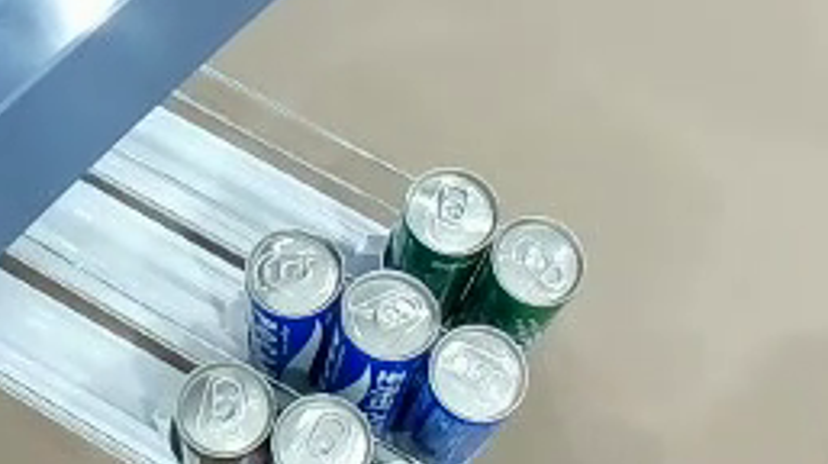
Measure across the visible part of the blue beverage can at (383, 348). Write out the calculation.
Real size ≈ 4.3 cm
Endpoints: (335, 325), (419, 366)
Apparent size = sqrt((419 - 335)^2 + (366 - 325)^2) = 93 px
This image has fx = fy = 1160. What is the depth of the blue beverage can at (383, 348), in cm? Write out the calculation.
Depth = focal length * real size / apparent size = 1160 * 4.3 / 93 = 53.6 cm
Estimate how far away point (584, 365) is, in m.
0.73
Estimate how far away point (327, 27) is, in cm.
78.4
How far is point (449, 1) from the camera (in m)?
0.80
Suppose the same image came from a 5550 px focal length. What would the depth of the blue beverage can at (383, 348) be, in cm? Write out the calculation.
Depth = focal length * real size / apparent size = 5550 * 4.3 / 93 = 256.6 cm
